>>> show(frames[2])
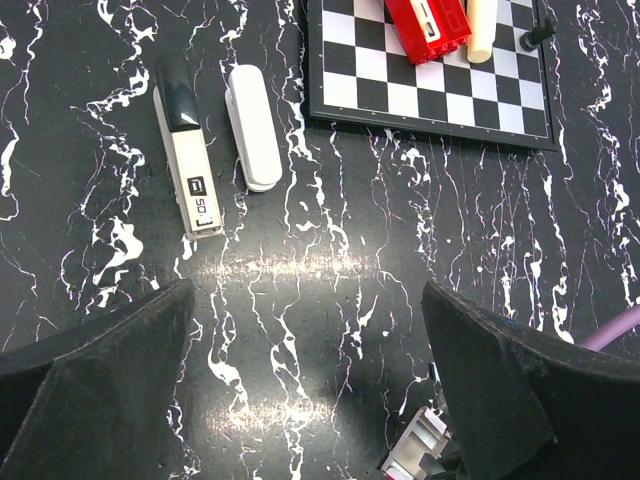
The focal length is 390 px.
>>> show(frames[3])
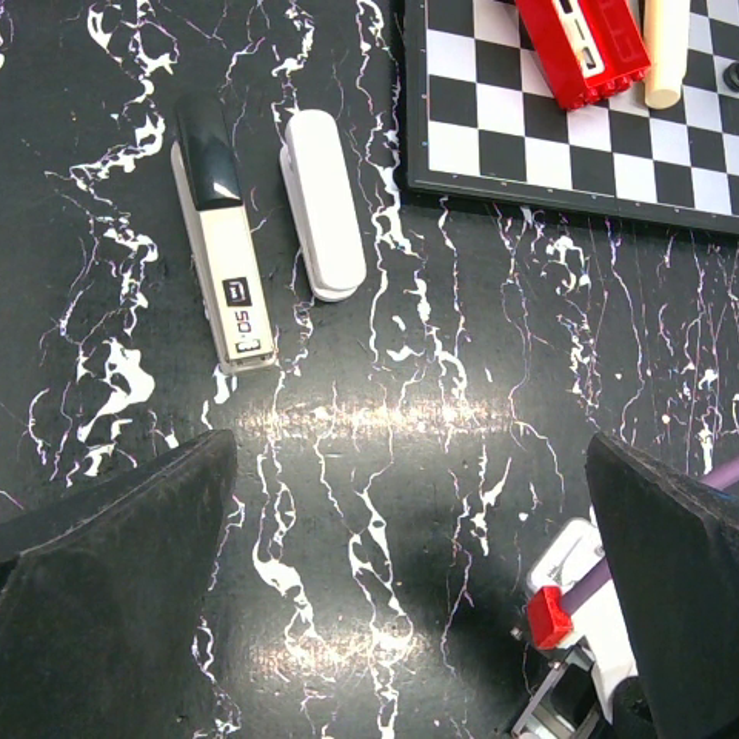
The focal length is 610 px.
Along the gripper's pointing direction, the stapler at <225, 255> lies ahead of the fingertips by 0.173 m.
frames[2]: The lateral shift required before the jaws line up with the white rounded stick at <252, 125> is 0.051 m left.
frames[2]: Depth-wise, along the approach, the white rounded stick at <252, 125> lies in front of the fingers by 0.215 m.
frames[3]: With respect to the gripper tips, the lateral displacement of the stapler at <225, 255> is 0.102 m left.
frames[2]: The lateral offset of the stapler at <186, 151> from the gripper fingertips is 0.101 m left.
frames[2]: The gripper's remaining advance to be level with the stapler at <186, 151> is 0.177 m.
